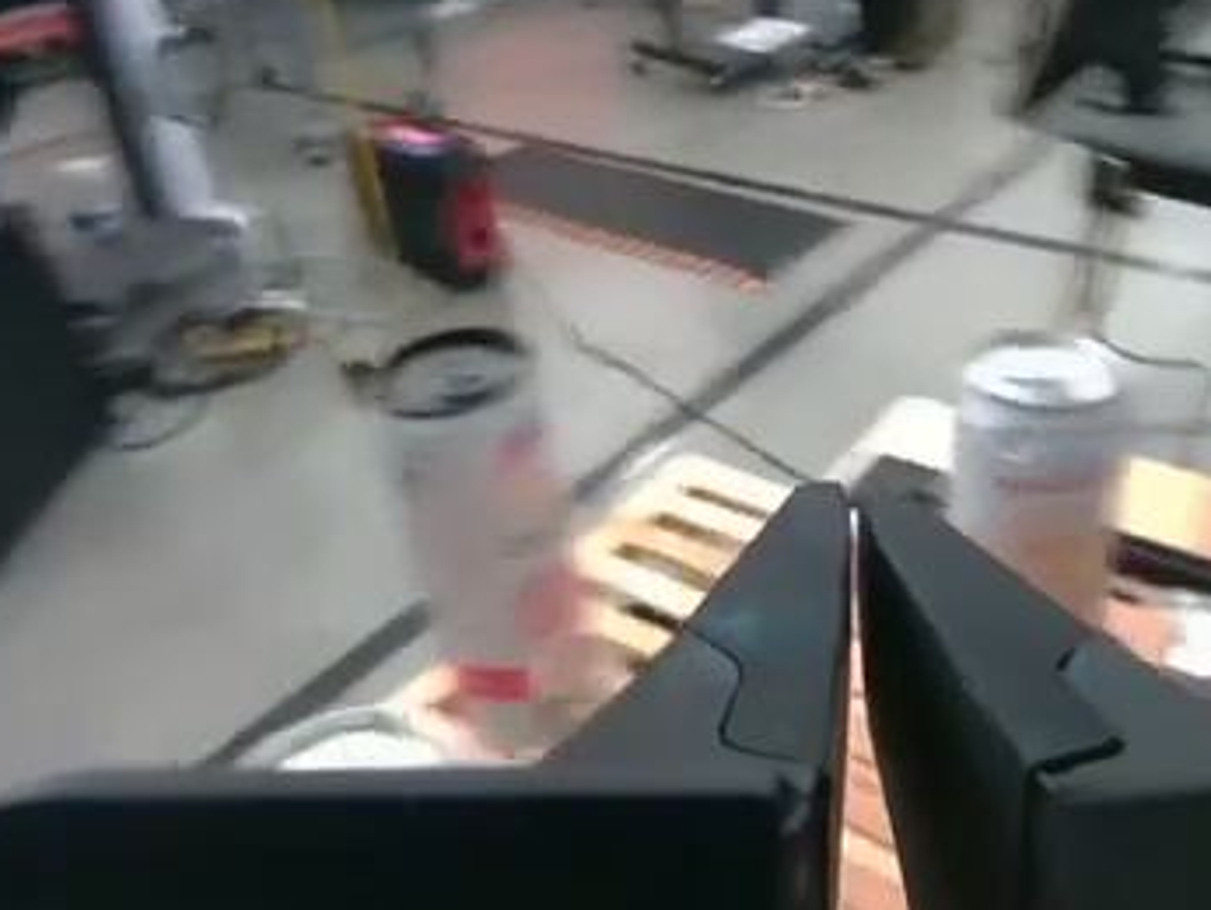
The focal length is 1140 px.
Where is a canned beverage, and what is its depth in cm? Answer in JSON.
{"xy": [1037, 407], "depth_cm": 38.8}
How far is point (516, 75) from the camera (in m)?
4.956
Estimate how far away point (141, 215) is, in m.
3.404
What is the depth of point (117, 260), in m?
3.160
